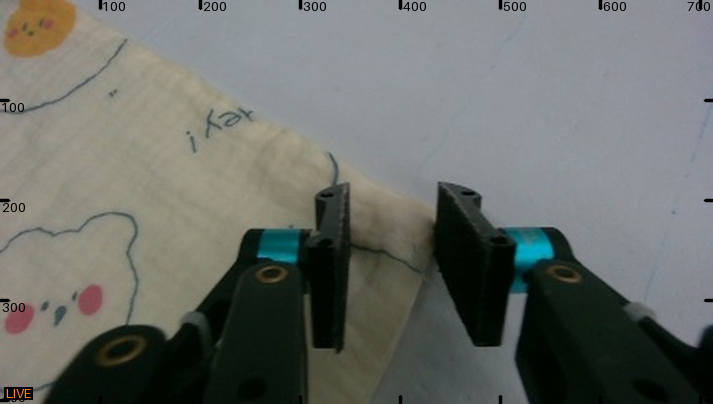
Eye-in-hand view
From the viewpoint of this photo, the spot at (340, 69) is 0.140 meters away.
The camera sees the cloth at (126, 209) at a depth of 0.120 meters.
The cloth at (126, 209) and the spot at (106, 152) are 0.027 meters apart.
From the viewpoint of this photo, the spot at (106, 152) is 0.131 meters away.
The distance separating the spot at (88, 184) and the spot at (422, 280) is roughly 0.117 meters.
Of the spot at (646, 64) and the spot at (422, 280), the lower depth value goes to the spot at (422, 280).
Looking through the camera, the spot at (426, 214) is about 0.109 meters away.
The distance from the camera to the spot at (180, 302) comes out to 0.106 meters.
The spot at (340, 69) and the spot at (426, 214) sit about 0.068 meters from each other.
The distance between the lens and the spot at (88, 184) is 0.125 meters.
